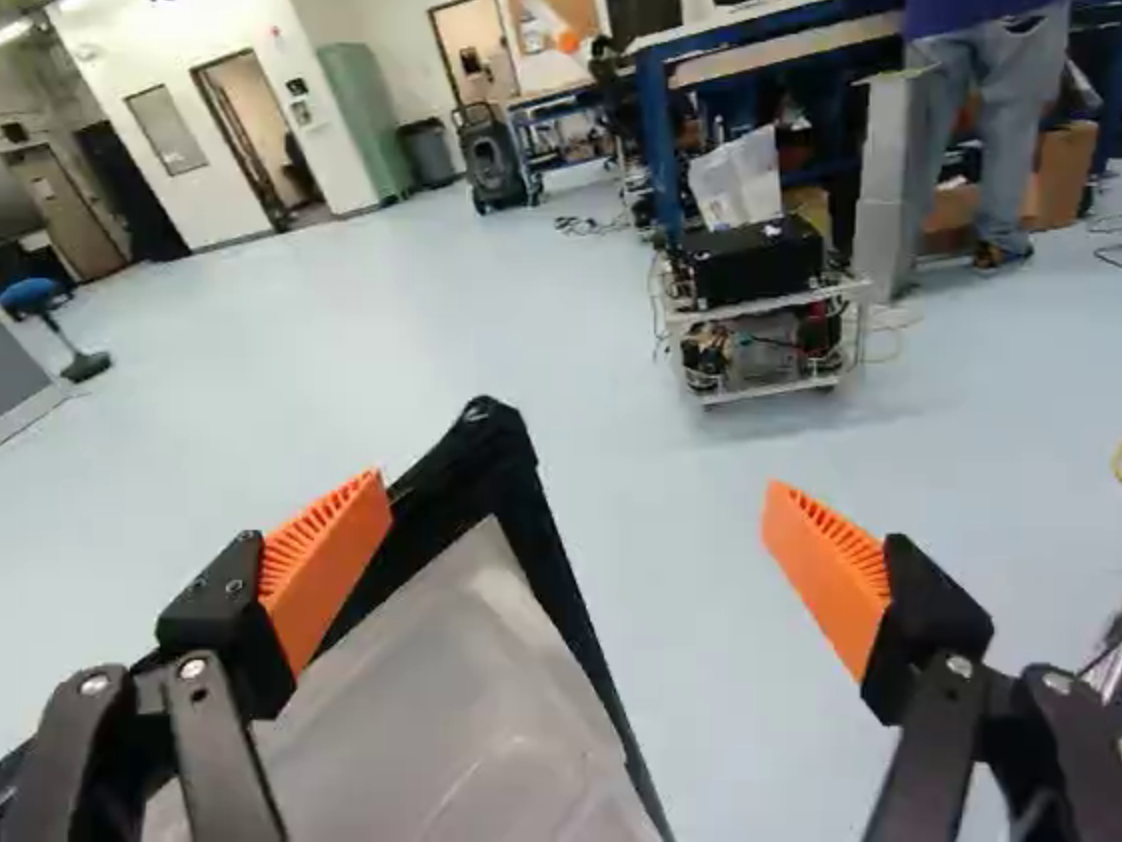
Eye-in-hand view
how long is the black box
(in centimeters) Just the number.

34.0

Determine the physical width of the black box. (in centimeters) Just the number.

19.3

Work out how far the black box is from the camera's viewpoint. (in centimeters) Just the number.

119.4

